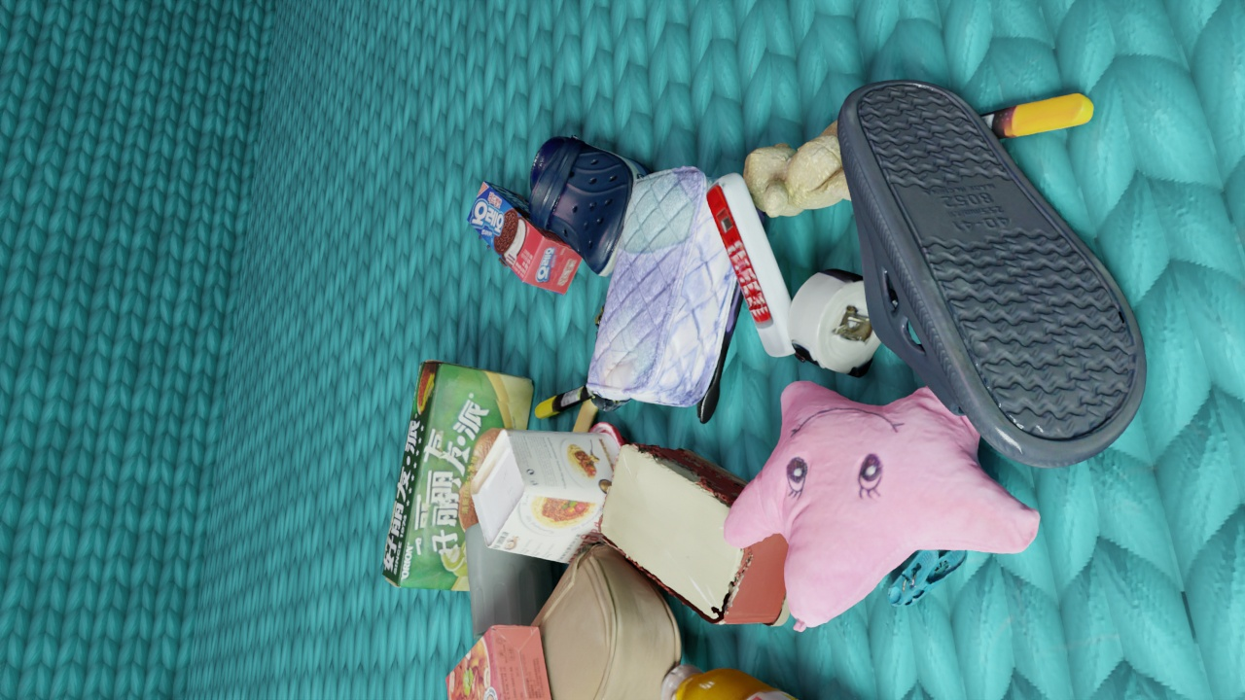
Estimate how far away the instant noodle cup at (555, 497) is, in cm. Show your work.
Edge pixels: (472, 481), (611, 481)
Real span: about 12.2 cm
Span in the image = 611 - 472 = 139 px
Focal length: about 890 px
Distance = focal length * real span / span in the image = 890 * 12.2 / 139 = 78.1 cm
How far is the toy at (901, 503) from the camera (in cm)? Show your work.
Edge pixels: (724, 523), (1039, 521)
Real span: about 18.2 cm
Span in the image = sqrt((1039 - 724)^2 + (523 - 521)^2) = 315 px
Distance = focal length * real span / span in the image = 890 * 18.2 / 315 = 51.4 cm
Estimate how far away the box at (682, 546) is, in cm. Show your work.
Edge pixels: (611, 484), (789, 613)
Real span: about 16.3 cm
Span in the image = sqrt((789 - 611)^2 + (613 - 484)^2) = 220 px
Distance = focal length * real span / span in the image = 890 * 16.3 / 220 = 65.9 cm
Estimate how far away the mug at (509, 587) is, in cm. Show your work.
Edge pixels: (476, 524), (476, 636)
Real span: about 11.0 cm
Span in the image = 636 - 524 = 112 px
Distance = focal length * real span / span in the image = 890 * 11.0 / 112 = 87.4 cm
